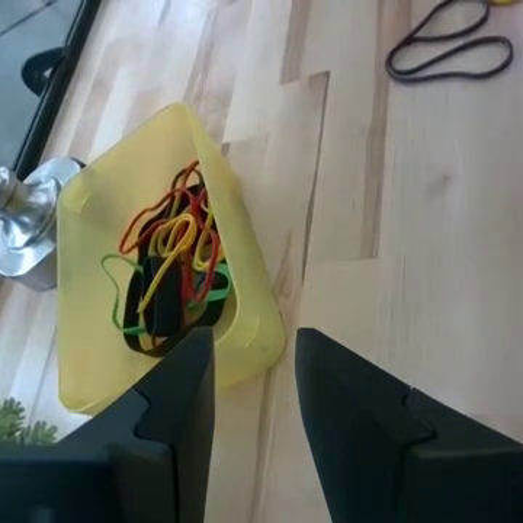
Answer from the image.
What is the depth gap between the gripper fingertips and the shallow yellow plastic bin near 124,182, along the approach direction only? About 0.270 m
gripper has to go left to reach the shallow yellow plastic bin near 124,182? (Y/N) Y
